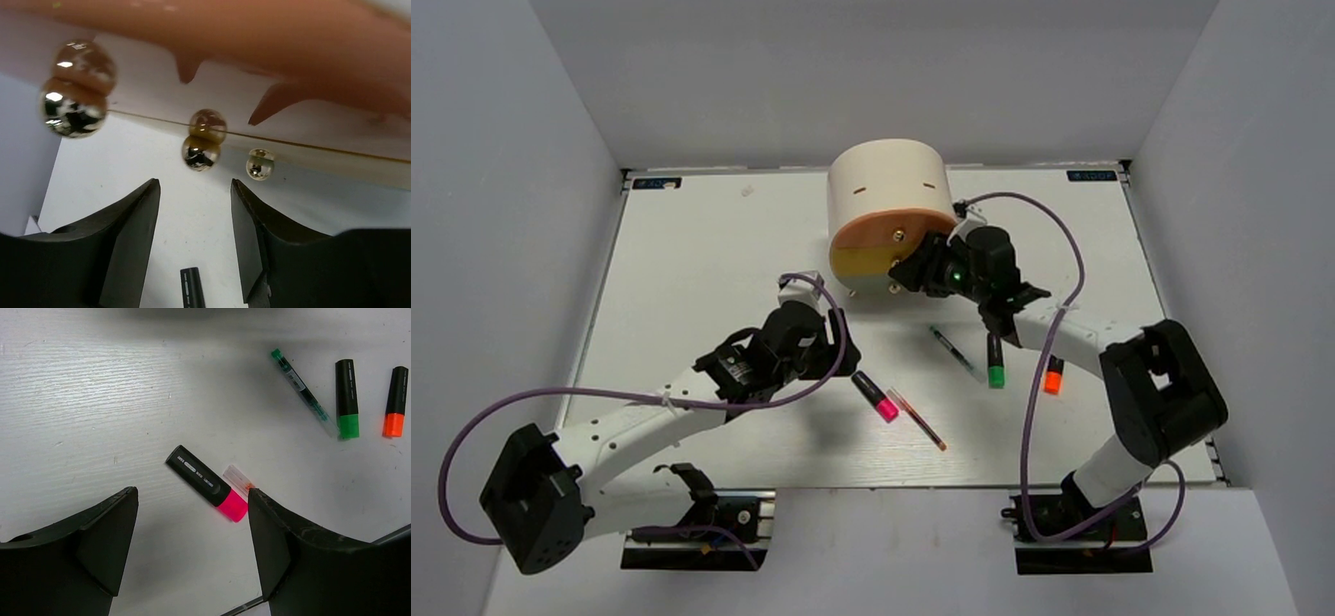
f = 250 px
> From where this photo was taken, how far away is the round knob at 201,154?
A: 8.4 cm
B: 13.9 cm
B
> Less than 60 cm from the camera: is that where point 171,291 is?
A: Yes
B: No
A
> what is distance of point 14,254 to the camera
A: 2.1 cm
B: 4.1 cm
B
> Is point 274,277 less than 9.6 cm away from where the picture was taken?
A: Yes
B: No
A
